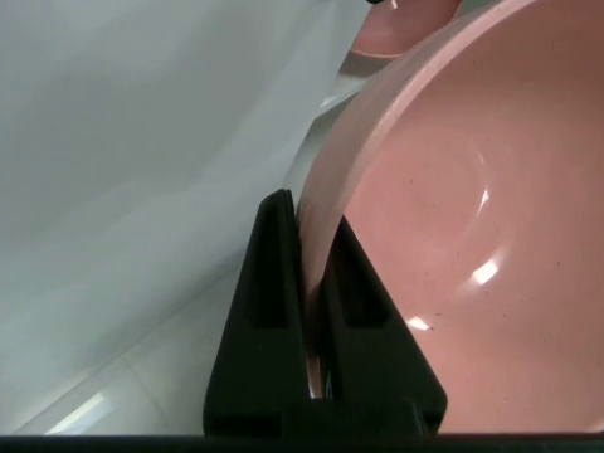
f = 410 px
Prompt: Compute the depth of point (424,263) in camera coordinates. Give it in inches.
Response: 6.1in

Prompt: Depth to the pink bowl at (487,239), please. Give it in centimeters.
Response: 16.0cm

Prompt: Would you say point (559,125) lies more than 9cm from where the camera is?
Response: Yes

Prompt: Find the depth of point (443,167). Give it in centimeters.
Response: 14.7cm

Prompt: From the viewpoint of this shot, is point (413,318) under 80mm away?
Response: No

